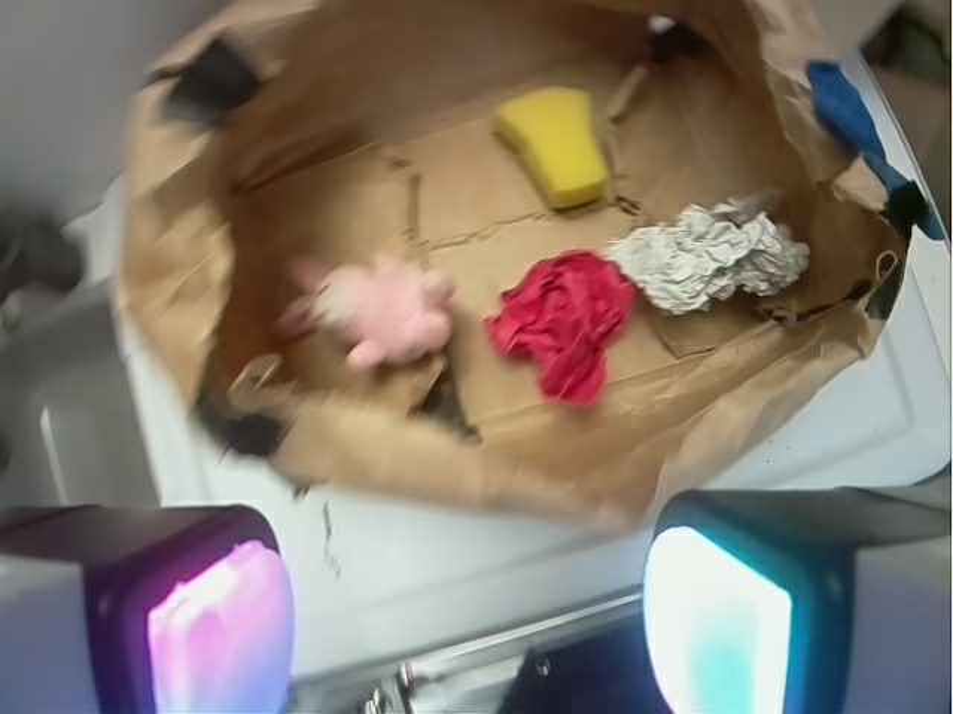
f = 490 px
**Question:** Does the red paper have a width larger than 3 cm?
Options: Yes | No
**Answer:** Yes

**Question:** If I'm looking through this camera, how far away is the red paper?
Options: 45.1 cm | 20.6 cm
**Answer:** 20.6 cm

